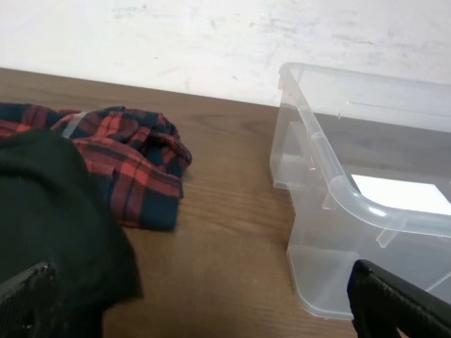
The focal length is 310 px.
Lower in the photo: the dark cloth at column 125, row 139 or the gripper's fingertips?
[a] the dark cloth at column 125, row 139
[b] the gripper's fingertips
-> [b] the gripper's fingertips
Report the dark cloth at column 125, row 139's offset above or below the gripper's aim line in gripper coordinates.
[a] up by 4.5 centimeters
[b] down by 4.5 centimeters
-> [b] down by 4.5 centimeters
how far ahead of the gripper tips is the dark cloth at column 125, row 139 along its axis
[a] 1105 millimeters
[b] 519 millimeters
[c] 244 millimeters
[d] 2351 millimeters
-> [c] 244 millimeters
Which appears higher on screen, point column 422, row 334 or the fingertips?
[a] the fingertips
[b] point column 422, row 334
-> [a] the fingertips
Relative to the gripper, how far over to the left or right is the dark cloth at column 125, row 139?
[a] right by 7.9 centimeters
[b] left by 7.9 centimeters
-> [b] left by 7.9 centimeters
